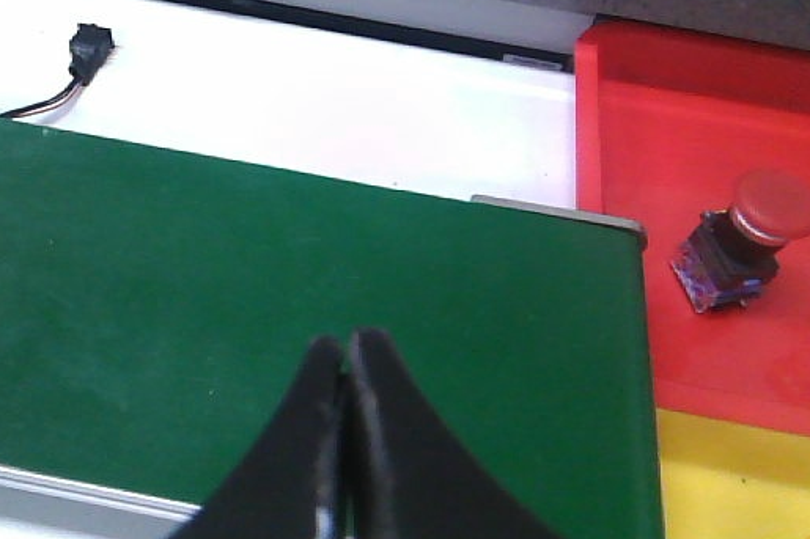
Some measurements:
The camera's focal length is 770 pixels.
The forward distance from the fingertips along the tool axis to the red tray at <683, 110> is 35.5 centimeters.
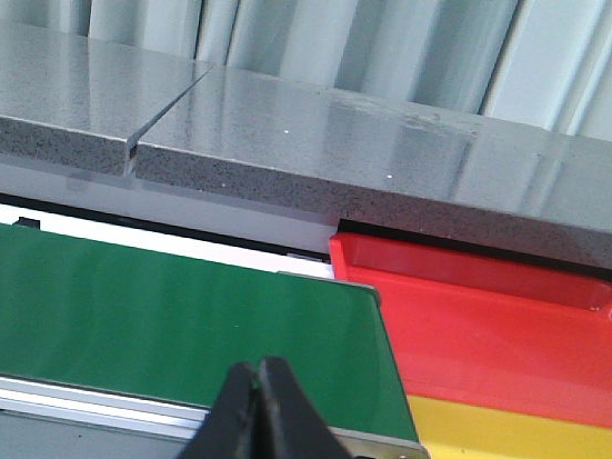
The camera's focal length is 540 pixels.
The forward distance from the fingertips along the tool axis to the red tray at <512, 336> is 33.6 centimeters.
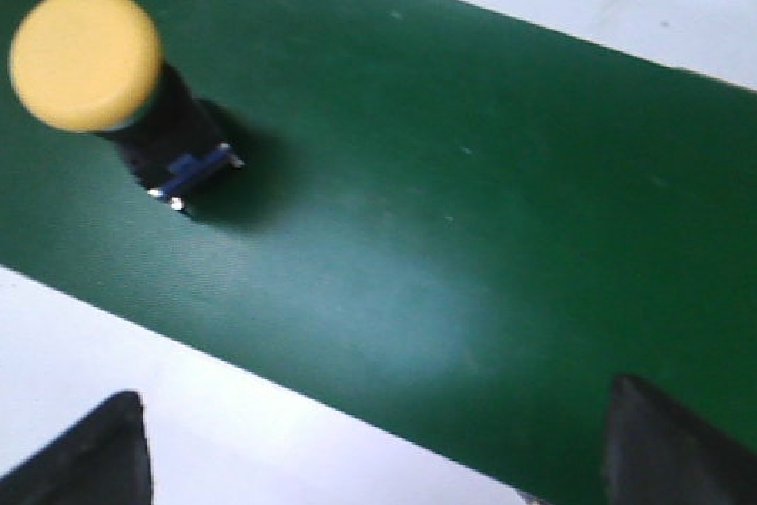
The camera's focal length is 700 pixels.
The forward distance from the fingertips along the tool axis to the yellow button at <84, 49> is 7.2 centimeters.
